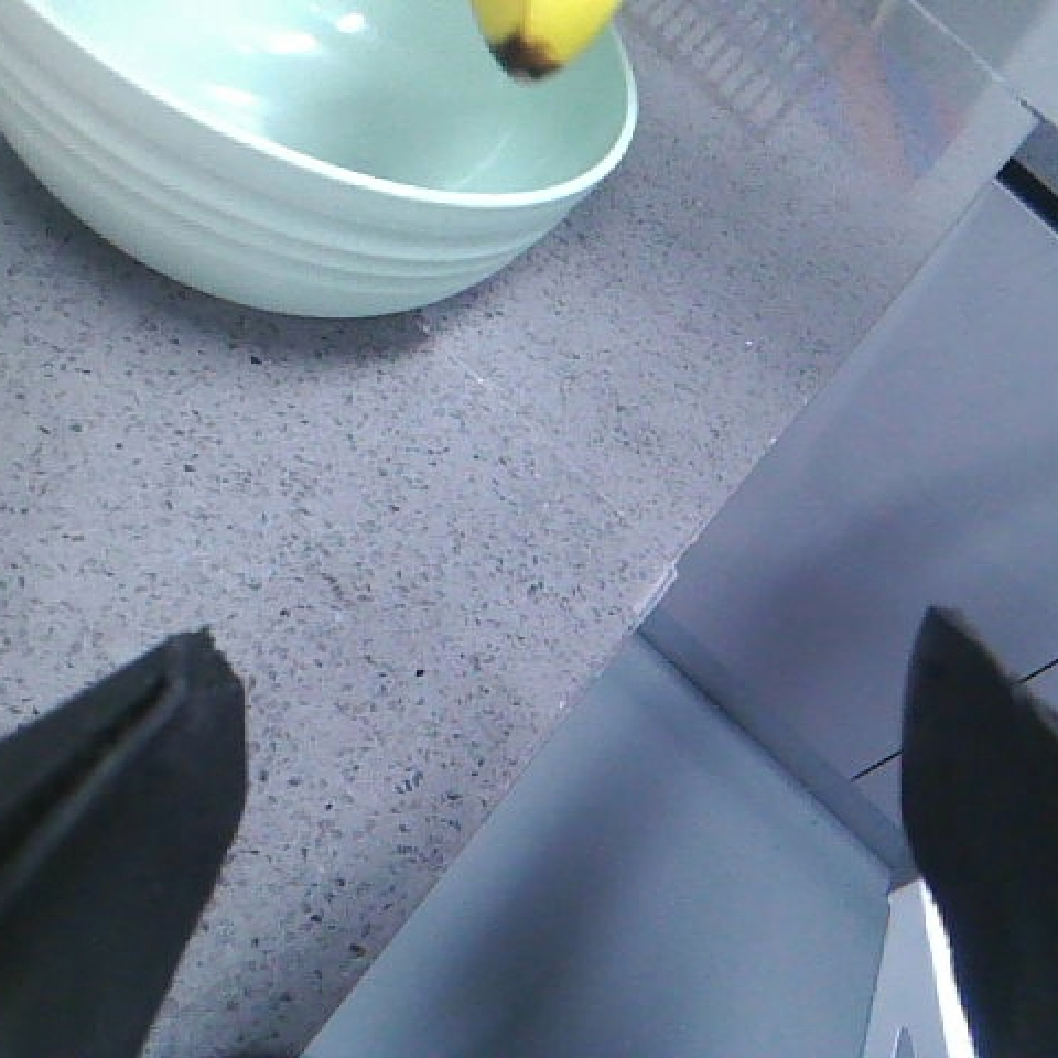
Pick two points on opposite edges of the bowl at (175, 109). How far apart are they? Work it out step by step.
Real size ≈ 15.3 cm
Edges: (23, 158), (620, 158)
Size in the image = 620 - 23 = 597 px
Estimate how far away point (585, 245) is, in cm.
44.9
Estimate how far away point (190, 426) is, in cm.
30.3
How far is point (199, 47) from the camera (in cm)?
37.6
